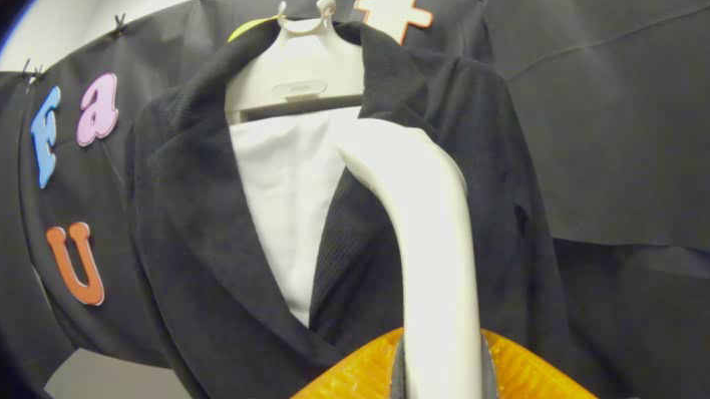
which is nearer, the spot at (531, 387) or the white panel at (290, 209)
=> spot at (531, 387)
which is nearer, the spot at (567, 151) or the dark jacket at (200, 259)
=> dark jacket at (200, 259)
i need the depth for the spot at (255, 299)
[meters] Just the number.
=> 0.22
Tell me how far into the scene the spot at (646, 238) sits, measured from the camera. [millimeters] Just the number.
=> 303
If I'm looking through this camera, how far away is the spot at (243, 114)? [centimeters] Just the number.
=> 27
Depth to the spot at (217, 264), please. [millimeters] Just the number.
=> 221
